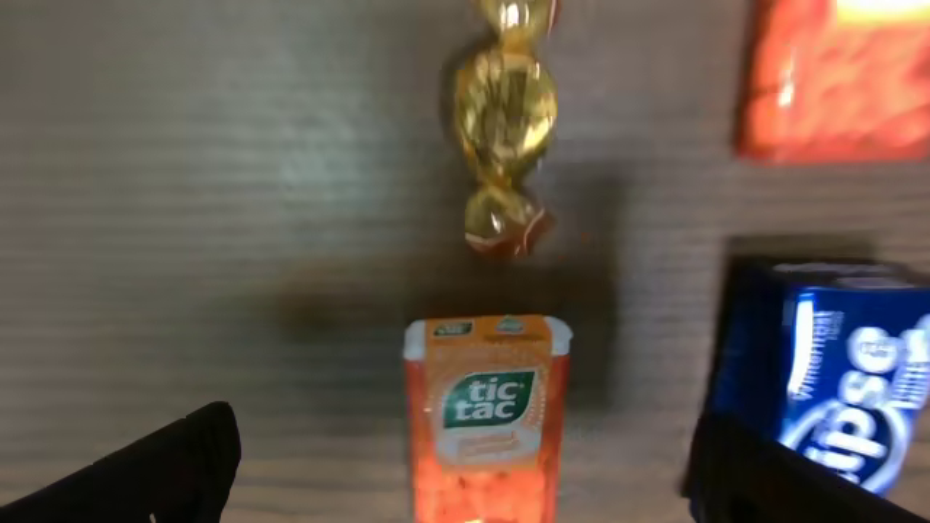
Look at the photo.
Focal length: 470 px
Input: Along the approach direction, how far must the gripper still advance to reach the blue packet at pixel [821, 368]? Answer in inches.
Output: 0.6 in.
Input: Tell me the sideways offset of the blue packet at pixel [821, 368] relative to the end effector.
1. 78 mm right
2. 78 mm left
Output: 1
